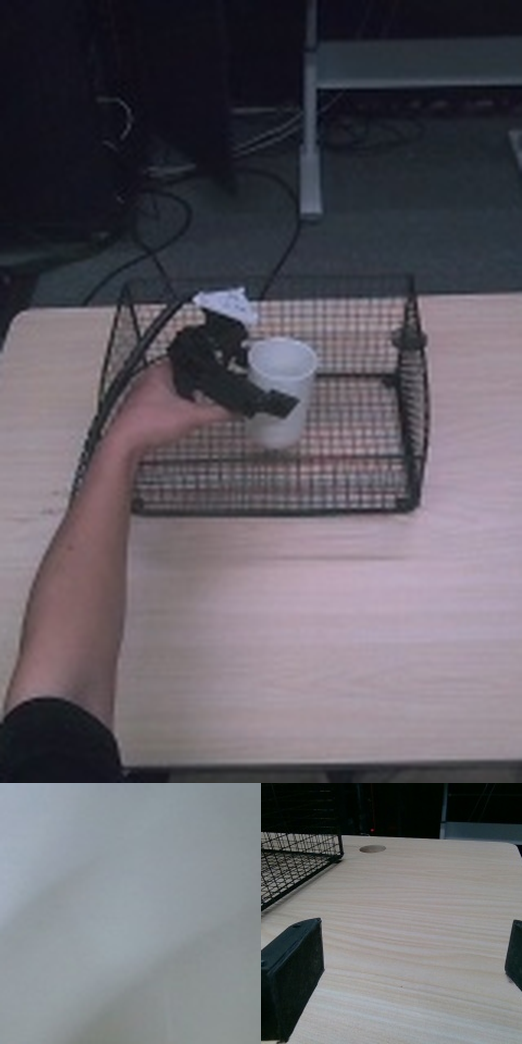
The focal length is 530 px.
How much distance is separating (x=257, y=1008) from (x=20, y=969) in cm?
4.4

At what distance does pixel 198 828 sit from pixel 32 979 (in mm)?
43

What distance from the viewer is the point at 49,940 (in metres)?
0.100

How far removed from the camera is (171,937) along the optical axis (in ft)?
0.346

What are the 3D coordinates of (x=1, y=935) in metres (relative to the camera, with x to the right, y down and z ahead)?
(-0.023, 0.004, 0.090)

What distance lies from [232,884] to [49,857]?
3.1 centimetres

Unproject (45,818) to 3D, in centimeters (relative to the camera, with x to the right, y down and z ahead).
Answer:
(-1.4, -1.5, 8.4)

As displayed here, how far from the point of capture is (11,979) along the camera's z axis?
98 millimetres

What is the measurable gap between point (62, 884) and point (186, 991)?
0.127ft

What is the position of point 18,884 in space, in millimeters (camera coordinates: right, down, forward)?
(-19, -5, 87)

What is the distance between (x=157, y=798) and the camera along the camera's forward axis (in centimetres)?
8.7

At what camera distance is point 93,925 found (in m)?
0.103

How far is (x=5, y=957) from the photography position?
0.094 meters

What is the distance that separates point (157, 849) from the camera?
0.305ft

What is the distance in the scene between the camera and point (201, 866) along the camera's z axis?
94 millimetres

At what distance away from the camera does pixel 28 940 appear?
0.096m
